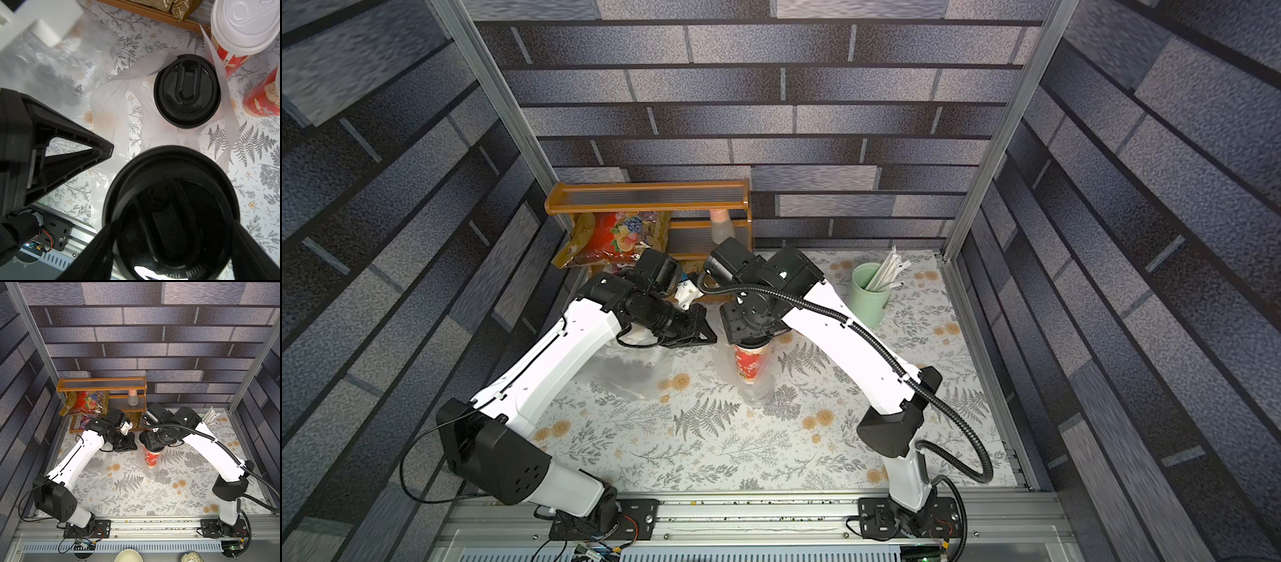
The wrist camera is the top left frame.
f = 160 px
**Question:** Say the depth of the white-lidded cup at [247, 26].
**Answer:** 171 millimeters

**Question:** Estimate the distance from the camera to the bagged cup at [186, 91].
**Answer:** 192 millimeters

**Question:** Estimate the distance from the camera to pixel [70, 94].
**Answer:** 432 millimeters

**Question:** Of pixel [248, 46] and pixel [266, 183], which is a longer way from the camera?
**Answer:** pixel [266, 183]

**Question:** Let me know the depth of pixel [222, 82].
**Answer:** 182 millimeters

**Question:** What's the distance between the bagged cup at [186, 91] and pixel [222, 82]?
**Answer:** 46 millimeters

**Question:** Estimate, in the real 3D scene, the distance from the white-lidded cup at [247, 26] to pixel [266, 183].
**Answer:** 314 millimeters

